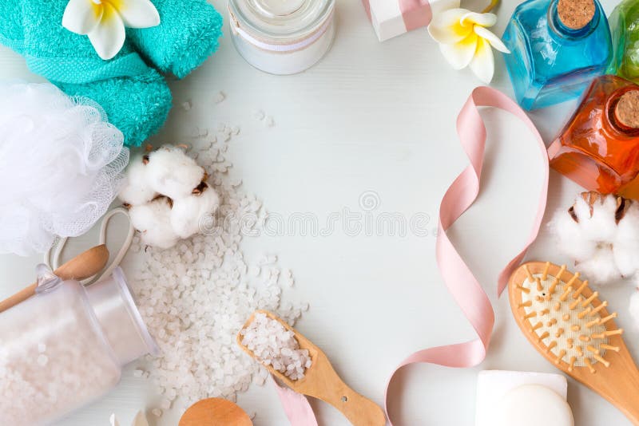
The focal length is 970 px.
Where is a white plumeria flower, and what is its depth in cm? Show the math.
Pixel: (467, 40)
Edges: (438, 13), (494, 65)
Span in pixels = √((494 - 438)² + (65 - 13)²) = 76 px
Real span ≈ 5.7 cm
Depth = focal length · real span / span in pixels = 970 · 5.7 / 76 = 72.8 cm
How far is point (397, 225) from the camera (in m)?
0.741
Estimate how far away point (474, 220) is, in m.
0.743
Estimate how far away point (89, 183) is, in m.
0.693
